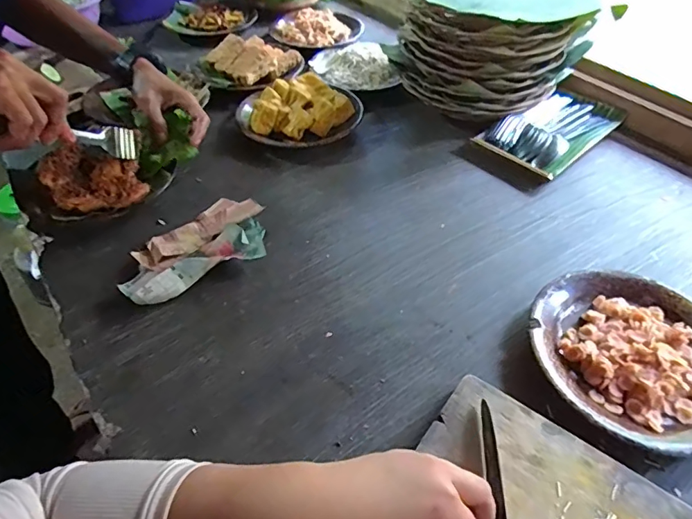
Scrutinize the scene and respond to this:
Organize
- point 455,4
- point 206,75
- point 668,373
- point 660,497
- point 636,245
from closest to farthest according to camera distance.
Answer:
point 660,497 < point 668,373 < point 636,245 < point 455,4 < point 206,75

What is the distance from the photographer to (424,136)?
694 mm

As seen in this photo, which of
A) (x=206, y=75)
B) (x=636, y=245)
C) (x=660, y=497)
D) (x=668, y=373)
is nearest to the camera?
(x=660, y=497)

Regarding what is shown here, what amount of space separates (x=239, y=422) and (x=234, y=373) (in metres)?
0.047

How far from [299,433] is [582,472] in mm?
224

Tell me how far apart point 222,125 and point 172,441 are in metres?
0.488

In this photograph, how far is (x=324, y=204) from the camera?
592 millimetres

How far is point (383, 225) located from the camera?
572 millimetres

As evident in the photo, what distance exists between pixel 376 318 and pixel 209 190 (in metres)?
0.289

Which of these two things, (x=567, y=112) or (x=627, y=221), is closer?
(x=627, y=221)

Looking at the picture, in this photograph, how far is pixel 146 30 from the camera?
100.2 cm

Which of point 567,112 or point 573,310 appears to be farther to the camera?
point 567,112

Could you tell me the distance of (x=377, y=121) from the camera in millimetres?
716

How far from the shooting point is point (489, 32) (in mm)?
607

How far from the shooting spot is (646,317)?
46.1 cm

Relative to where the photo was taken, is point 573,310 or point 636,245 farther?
point 636,245

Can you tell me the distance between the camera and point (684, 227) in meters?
0.579

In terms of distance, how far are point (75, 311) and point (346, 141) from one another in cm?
40.7

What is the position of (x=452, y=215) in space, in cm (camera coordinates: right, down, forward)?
(13.4, -5.6, 59.3)

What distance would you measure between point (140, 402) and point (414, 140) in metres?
0.494

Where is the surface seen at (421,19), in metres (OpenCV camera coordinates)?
(0.109, -0.348, 0.669)

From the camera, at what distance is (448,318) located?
0.486 m

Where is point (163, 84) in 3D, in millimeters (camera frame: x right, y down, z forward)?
(-242, -234, 618)
